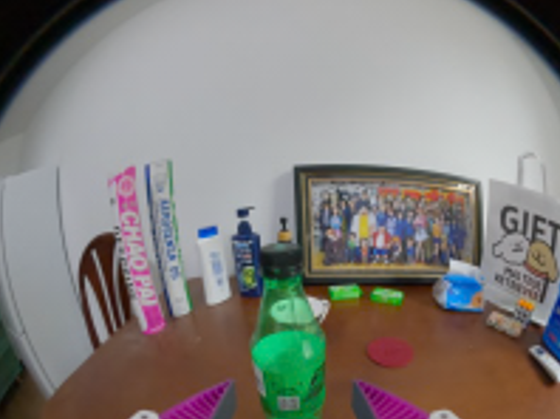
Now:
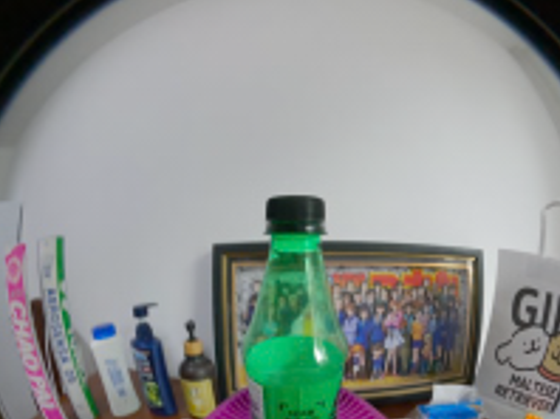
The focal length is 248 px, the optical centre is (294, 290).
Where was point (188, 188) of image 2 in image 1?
[263, 128]
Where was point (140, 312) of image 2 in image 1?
[242, 213]
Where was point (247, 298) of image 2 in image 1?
[318, 204]
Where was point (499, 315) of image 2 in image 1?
[491, 223]
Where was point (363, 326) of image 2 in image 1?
[399, 224]
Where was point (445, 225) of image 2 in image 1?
[454, 161]
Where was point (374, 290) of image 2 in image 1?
[406, 200]
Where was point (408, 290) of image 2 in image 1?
[429, 202]
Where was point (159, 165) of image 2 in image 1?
[234, 111]
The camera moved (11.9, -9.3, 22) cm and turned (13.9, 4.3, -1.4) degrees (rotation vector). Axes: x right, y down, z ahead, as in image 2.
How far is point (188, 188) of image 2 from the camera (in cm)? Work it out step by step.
Match in image 1: (263, 128)
Lens distortion: too large to triangulate
Estimated depth: about 52.5 cm
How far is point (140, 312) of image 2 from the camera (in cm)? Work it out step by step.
Match in image 1: (242, 213)
Lens distortion: too large to triangulate
Estimated depth: about 40.3 cm
